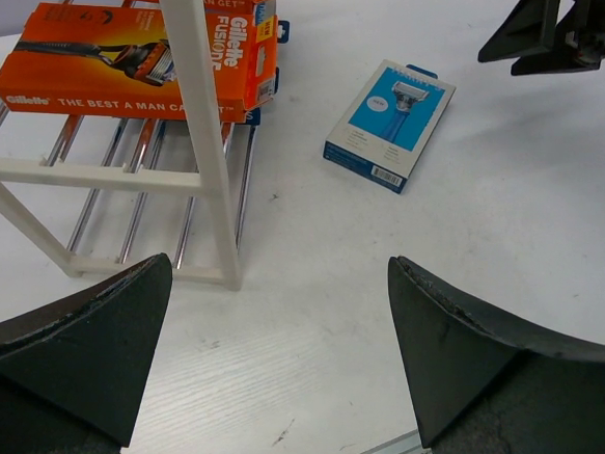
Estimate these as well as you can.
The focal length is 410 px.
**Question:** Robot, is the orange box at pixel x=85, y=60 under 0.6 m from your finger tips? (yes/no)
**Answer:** yes

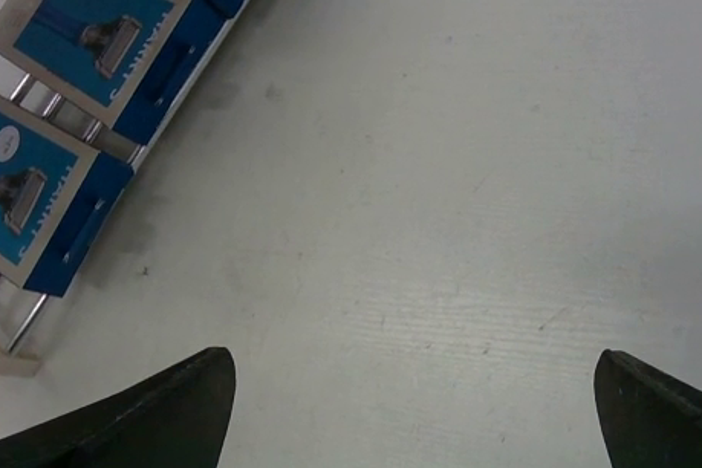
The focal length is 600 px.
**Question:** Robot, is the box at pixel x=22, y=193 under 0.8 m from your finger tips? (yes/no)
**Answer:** yes

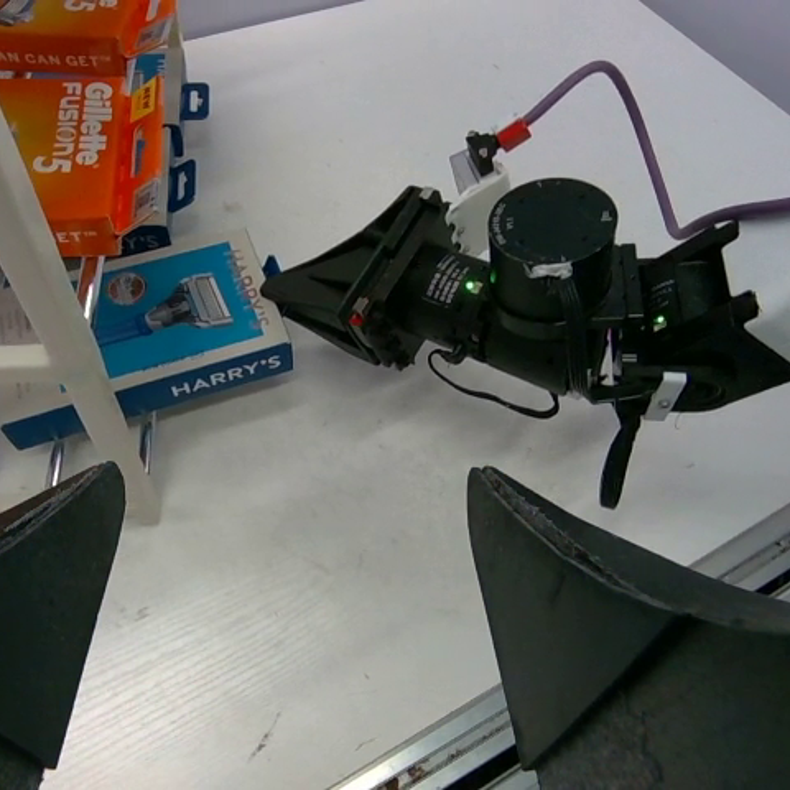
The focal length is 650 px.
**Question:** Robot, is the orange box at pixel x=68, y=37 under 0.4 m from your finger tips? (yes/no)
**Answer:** yes

